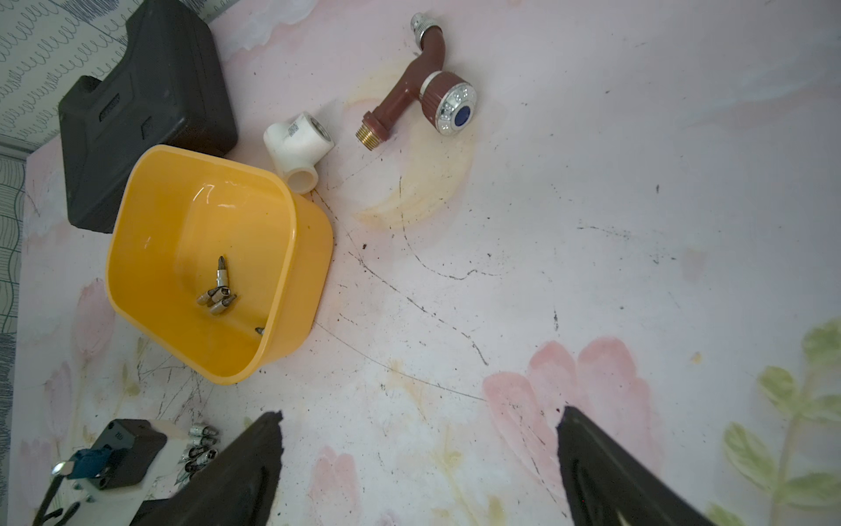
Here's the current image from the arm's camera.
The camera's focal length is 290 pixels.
the yellow storage box seen at (309, 273) lateral side vs the fingertips: Left
the white pipe elbow seen at (298, 145) distance from fingertips: 252 mm
offset from gripper axis to the black tool case seen at (146, 113): 292 mm left, 75 mm up
TCP lateral offset to the brown tap seen at (423, 95): 3 mm right
the black tool case seen at (146, 113) depth value: 313 mm
gripper advance to level with the yellow storage box seen at (309, 273): 152 mm
Image-frame vertical shift to point the jaws at the brown tap seen at (423, 95): Up
approach-axis distance from the jaw tips to the brown tap seen at (423, 95): 194 mm
